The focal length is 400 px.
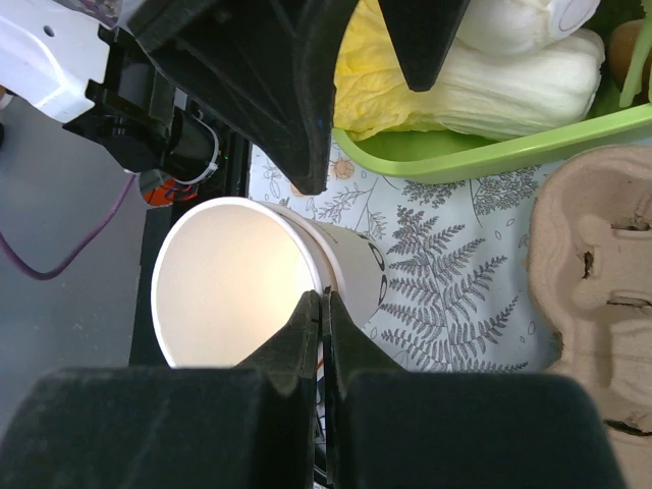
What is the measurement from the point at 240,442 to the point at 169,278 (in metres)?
0.160

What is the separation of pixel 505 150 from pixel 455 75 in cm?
5.8

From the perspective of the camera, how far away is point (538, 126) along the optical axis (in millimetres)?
240

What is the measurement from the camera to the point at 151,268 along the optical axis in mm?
424

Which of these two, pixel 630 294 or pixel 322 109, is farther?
pixel 630 294

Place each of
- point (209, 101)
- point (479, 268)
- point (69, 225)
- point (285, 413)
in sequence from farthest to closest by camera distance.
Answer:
point (69, 225) > point (479, 268) > point (209, 101) > point (285, 413)

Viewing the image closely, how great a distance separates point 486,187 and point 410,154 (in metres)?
0.064

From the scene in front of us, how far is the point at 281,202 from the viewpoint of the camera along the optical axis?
37.1 centimetres

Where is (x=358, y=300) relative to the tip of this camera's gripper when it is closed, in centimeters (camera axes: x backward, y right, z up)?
(-3.2, 1.6, -0.4)

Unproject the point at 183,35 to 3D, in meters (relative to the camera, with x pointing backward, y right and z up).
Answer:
(-0.111, -0.040, 0.060)

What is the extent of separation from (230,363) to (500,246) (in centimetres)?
20.2

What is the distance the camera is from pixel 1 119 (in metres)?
0.654

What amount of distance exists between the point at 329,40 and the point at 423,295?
231mm

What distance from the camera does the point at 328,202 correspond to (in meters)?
0.351

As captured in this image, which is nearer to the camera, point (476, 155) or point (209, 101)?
point (209, 101)

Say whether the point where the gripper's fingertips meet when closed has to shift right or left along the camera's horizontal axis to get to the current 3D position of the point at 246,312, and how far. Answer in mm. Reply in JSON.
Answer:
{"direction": "left", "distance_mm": 39}

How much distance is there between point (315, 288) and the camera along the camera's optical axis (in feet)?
0.468

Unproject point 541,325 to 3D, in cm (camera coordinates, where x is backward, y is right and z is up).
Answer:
(-26.1, 14.1, -5.0)

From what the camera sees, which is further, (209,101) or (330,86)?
(209,101)

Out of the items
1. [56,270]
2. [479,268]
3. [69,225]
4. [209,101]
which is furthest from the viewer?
[69,225]

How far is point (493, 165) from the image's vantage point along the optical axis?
25.3cm

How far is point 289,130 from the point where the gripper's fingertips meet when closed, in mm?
62

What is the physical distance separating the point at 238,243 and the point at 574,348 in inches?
6.71

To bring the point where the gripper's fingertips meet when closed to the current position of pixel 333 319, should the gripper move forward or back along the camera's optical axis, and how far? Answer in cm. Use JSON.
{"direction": "back", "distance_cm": 3.7}

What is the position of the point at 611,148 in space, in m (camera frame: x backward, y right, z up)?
(-0.206, 0.148, 0.052)

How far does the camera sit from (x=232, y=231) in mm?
187

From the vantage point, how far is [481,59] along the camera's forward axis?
229mm
